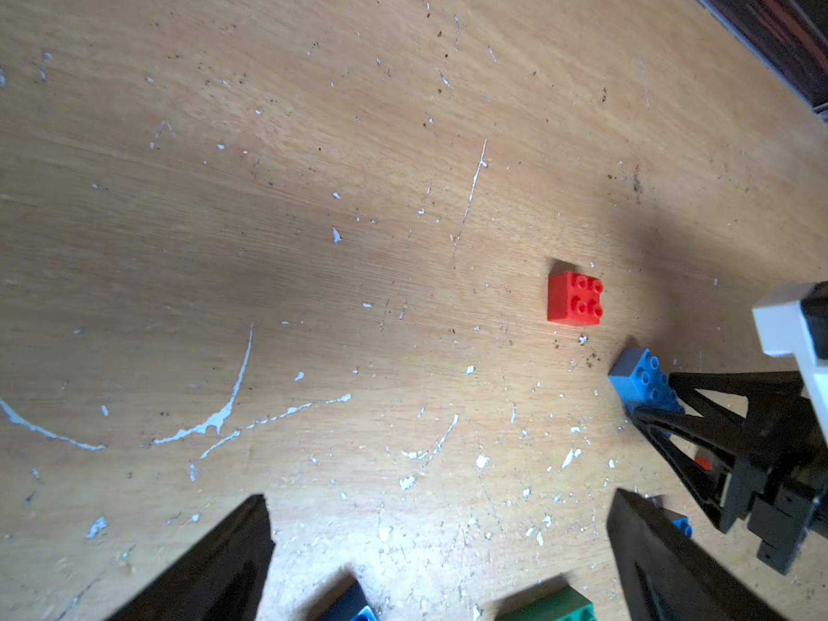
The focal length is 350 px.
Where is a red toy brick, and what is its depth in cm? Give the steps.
Position in the image: (575, 291)
Opposite edges: (548, 297), (600, 299)
Span in the image = sqrt((600 - 548)**2 + (299 - 297)**2) = 52 px
Real span ~ 3.8 cm
Distance = focal length * real span / span in the image = 350 * 3.8 / 52 = 25.6 cm
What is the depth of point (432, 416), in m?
0.209
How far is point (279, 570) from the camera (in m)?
0.166
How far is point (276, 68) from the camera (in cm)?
18.5
